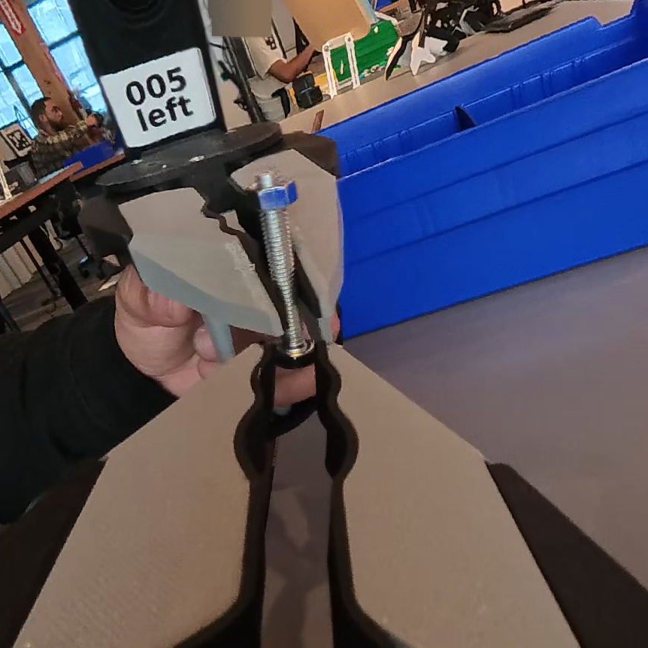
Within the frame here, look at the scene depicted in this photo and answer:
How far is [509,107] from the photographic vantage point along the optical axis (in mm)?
524

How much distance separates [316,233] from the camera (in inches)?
6.13

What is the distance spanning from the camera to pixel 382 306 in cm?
39.5

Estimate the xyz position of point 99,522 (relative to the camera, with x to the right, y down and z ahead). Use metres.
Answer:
(-0.031, 0.028, 0.079)

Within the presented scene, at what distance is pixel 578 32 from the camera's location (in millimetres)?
504

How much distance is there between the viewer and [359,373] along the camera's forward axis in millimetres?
119

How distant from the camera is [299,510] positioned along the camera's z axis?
275 mm

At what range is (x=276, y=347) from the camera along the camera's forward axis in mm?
139

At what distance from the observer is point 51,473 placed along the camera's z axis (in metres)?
0.354

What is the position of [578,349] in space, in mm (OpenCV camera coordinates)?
(126, 15, 308)

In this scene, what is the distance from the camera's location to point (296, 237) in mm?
149
